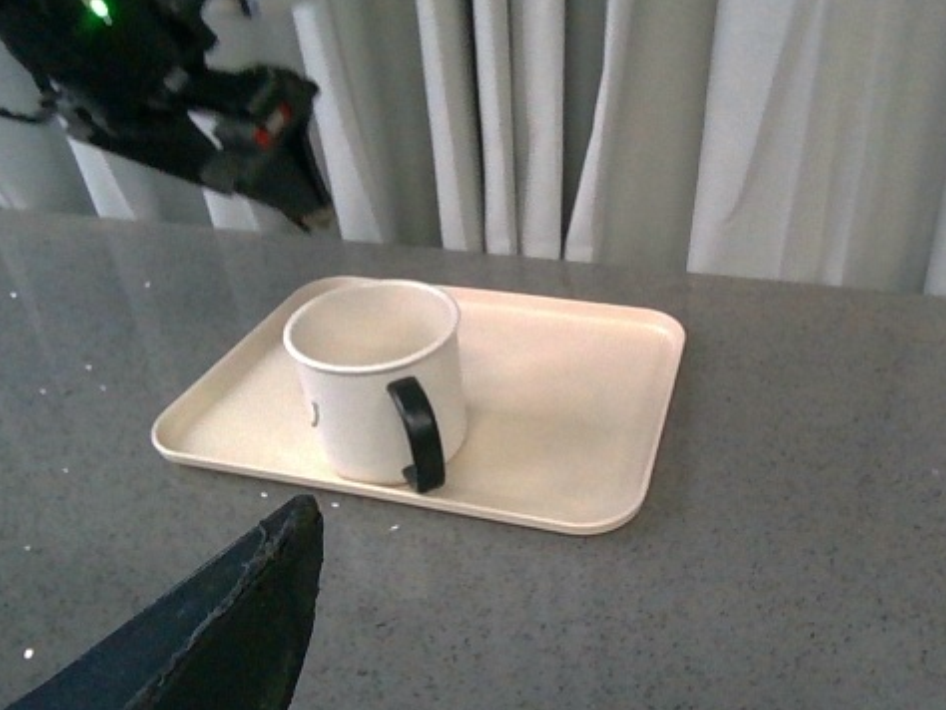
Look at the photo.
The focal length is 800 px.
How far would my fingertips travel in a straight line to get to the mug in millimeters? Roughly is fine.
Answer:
About 407 millimeters.
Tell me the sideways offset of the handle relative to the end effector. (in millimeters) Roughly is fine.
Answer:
My estimate is 93 millimeters left.
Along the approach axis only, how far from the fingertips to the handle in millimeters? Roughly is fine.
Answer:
243 millimeters ahead.
